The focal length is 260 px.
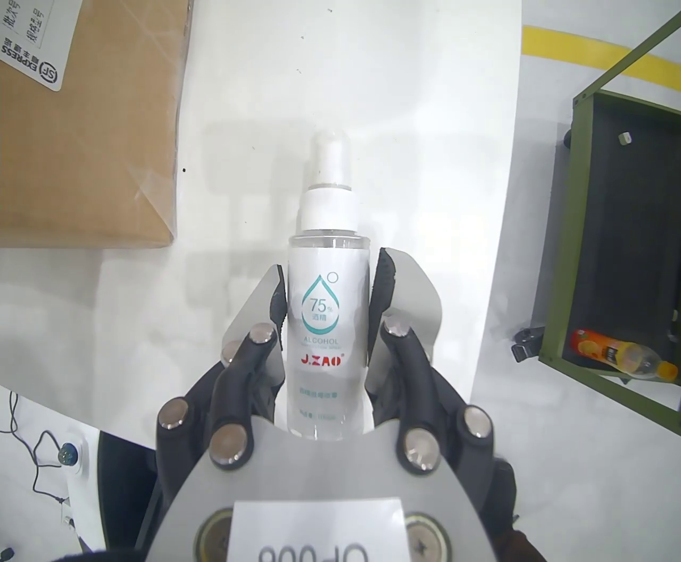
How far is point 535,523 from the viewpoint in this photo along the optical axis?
27.44 inches

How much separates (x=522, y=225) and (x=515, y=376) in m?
0.44

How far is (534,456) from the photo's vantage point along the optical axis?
0.71 meters

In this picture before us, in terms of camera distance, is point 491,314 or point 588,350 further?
point 491,314

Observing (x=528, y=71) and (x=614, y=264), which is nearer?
(x=614, y=264)

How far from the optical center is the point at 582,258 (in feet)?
1.94

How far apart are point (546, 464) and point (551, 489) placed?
0.299 ft

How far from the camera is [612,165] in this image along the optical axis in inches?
22.71

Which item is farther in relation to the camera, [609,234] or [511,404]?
[511,404]

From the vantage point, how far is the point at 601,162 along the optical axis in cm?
58.1

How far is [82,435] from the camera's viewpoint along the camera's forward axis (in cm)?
47.1

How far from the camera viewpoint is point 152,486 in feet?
1.87

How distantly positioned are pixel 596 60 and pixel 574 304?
777mm

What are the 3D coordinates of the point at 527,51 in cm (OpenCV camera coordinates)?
(58.1, -65.4, 71.5)

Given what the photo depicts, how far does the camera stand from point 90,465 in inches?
18.37

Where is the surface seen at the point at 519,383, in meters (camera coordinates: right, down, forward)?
(0.534, 0.340, 0.716)

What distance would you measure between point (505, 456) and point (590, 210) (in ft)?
2.38

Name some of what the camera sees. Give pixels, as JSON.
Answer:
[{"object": "table", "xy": [372, 80]}, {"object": "box", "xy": [91, 133]}, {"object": "spray bottle", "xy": [327, 319]}]
